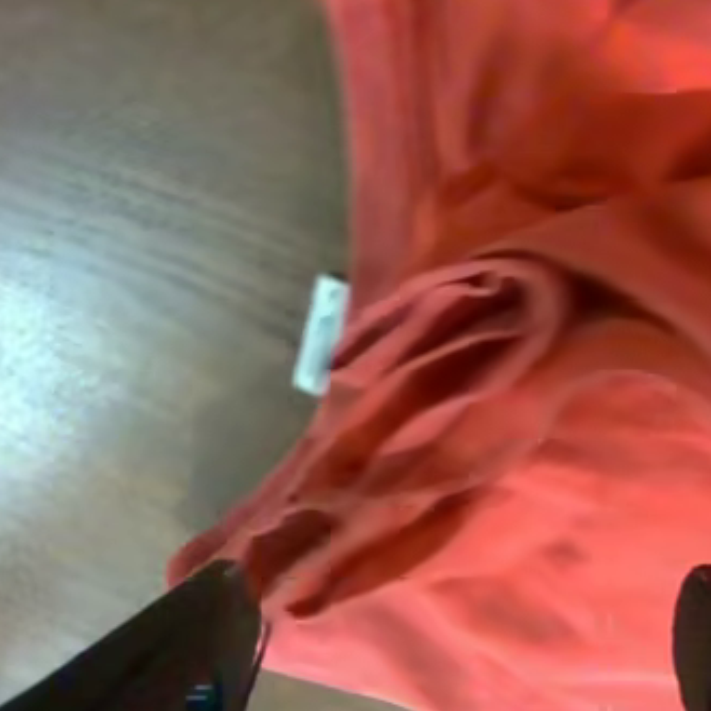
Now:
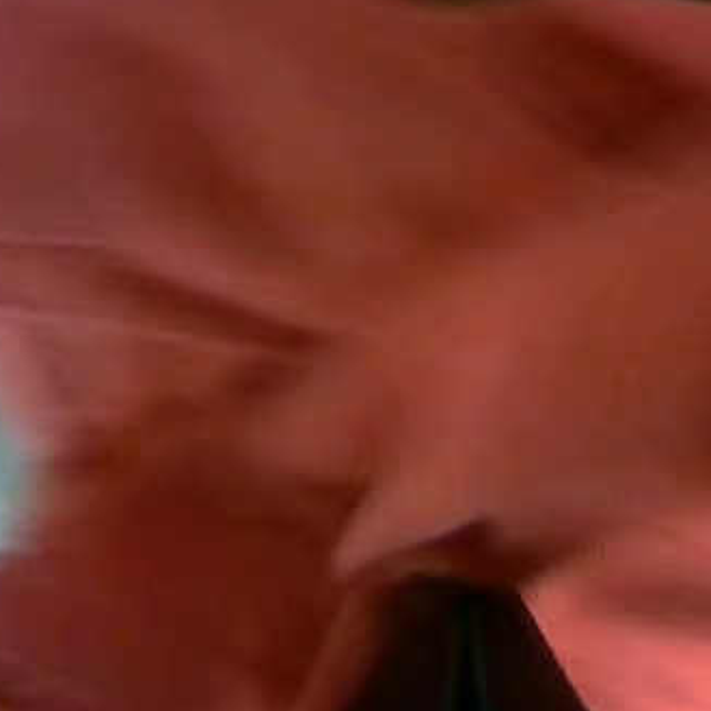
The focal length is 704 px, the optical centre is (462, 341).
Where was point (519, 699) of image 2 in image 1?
on the gripper
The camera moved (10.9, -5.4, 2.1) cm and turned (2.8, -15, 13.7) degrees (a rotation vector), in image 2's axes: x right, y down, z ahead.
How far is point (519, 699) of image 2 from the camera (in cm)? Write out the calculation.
Same point in image 1: it moves with the camera, so can't triangulate
Depth by eye ≈ 5.9 cm
